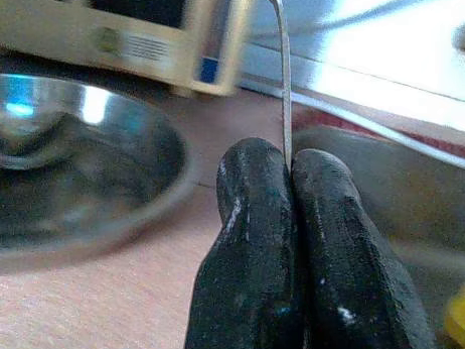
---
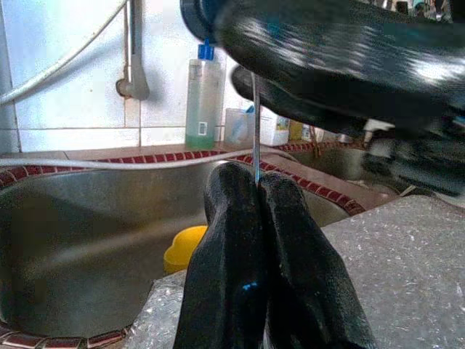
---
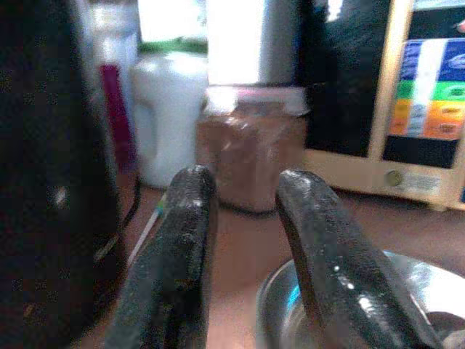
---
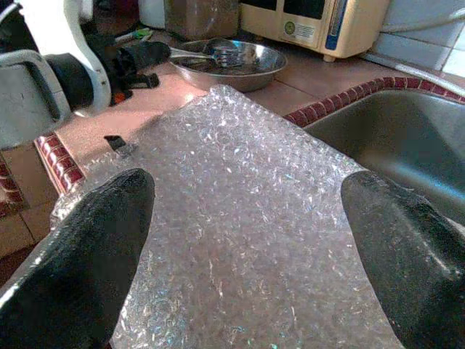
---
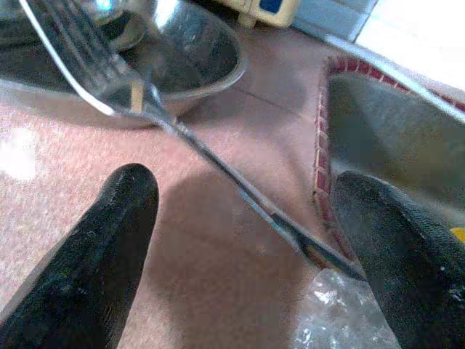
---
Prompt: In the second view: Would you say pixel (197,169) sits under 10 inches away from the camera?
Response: No.

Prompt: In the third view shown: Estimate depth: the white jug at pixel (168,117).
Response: Approx. 14.8 inches.

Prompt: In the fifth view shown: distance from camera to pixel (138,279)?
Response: Approx. 3.3 inches.

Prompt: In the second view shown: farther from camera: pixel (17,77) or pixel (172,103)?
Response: Pixel (172,103).

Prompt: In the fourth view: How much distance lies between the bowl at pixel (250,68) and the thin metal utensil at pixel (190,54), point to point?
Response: Approx. 3.5 inches.

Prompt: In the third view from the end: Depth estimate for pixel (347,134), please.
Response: Approx. 14.1 inches.

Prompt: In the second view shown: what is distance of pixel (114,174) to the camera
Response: Approx. 17.9 inches.

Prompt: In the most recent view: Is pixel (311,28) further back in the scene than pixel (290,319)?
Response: Yes.

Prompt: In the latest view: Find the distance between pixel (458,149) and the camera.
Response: Approx. 14.4 inches.

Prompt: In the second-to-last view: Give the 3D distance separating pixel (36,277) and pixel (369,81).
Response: Approx. 18.3 inches.

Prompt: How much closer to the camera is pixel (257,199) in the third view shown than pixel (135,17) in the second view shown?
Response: 6.2 inches.

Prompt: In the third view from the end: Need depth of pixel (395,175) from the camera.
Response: Approx. 13.5 inches.

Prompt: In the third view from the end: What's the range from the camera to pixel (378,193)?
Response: Approx. 14.2 inches.

